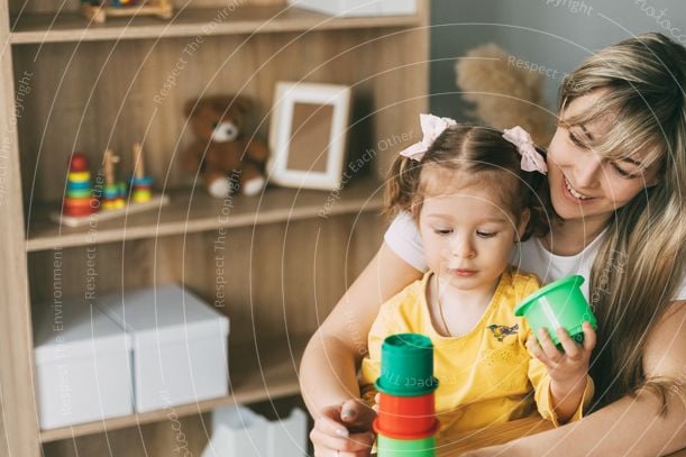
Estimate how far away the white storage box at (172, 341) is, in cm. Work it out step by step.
Opposite edges: (99, 300), (226, 394)
Physical span ~ 20.8 cm
Apparent span = sqrt((226 - 99)**2 + (394 - 300)**2) = 158 px
Focal length ~ 1100 px
Depth = focal length * physical span / apparent span = 1100 * 20.8 / 158 = 144.8 cm
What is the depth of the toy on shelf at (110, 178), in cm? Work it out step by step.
Opposite edges: (112, 150), (112, 210)
Physical span ~ 7.5 cm
Apparent span = 210 - 150 = 60 px
Depth = focal length * physical span / apparent span = 1100 * 7.5 / 60 = 137.5 cm
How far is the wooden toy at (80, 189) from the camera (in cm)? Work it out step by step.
Opposite edges: (82, 153), (74, 217)
Physical span ~ 7.9 cm
Apparent span = sqrt((82 - 74)**2 + (217 - 153)**2) = 64 px
Depth = focal length * physical span / apparent span = 1100 * 7.9 / 64 = 135.8 cm
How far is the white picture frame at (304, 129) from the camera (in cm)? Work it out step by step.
Opposite edges: (308, 82), (308, 189)
Physical span ~ 14.2 cm
Apparent span = 189 - 82 = 107 px
Depth = focal length * physical span / apparent span = 1100 * 14.2 / 107 = 146.0 cm
